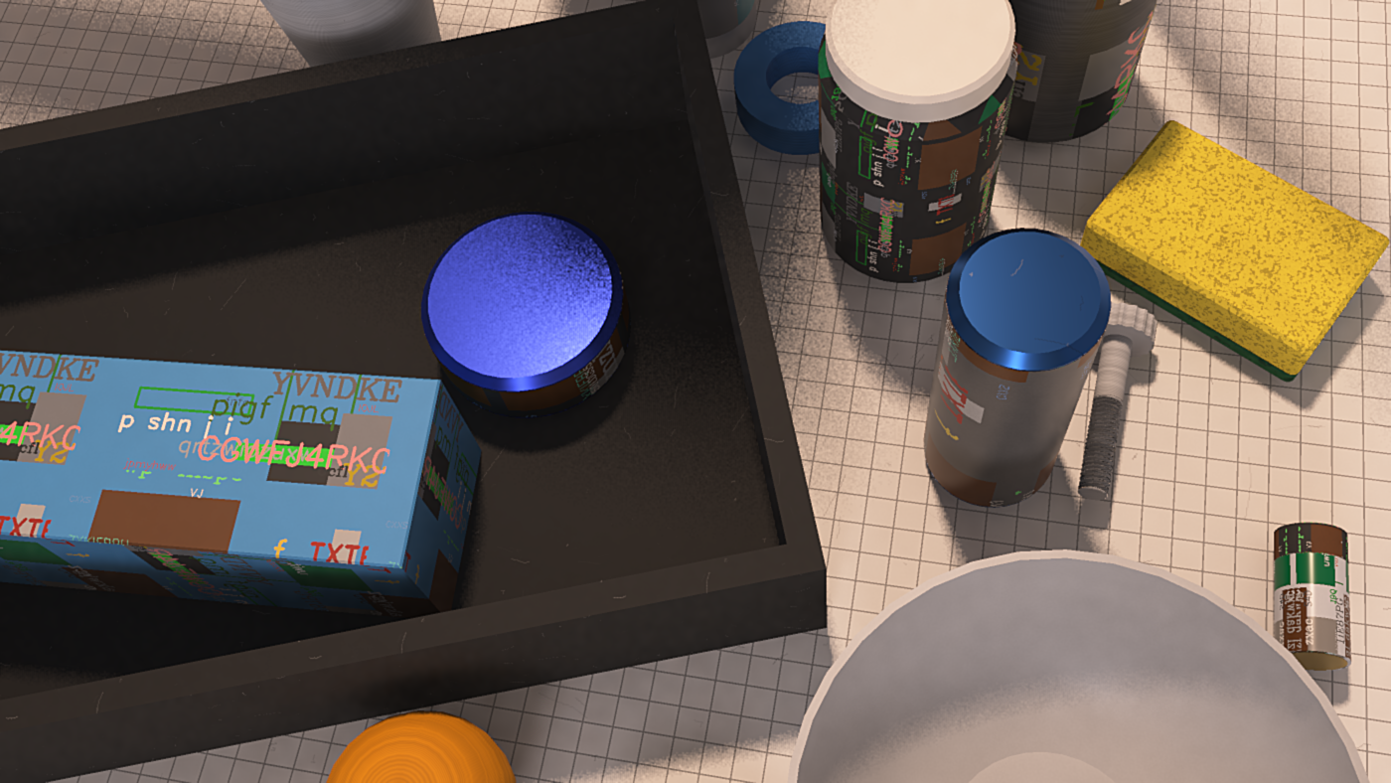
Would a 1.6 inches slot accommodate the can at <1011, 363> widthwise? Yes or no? No
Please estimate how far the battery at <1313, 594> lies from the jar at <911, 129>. ~8.8 inches
